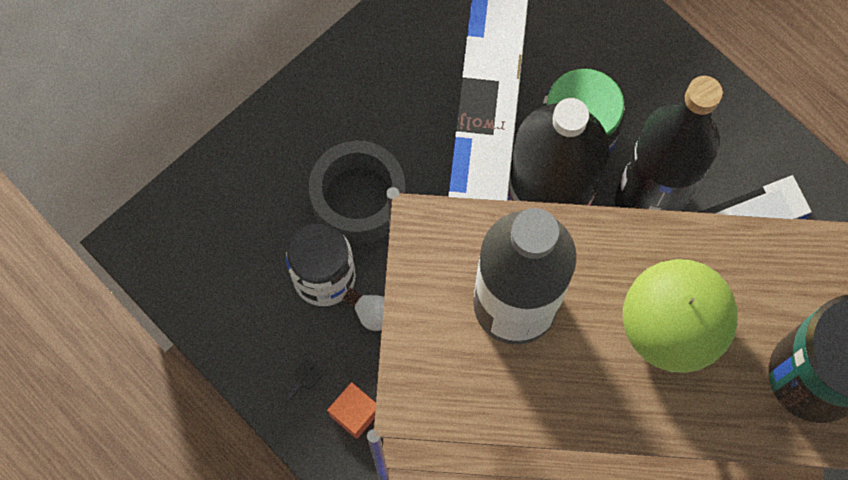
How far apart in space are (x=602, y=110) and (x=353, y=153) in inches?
10.68

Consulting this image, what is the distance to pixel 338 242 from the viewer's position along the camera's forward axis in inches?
52.18

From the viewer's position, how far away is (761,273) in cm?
101.9

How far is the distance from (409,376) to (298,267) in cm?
35.2

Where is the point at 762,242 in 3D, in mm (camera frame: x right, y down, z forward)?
(267, 2, 1026)

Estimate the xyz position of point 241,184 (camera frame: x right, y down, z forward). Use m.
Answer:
(-0.203, -0.062, 1.450)

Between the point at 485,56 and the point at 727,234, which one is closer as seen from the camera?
the point at 727,234

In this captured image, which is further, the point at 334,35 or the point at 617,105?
the point at 334,35

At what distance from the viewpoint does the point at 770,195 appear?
4.614 ft

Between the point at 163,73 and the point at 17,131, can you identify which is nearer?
the point at 17,131

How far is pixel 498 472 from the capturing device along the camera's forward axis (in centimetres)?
116.2

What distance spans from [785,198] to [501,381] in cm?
55.0

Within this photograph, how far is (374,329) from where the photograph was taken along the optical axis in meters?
1.380

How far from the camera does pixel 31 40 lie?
1227 millimetres

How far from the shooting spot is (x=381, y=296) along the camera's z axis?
1386mm

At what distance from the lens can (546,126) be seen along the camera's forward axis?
117.0 centimetres

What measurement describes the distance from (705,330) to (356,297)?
0.531 m
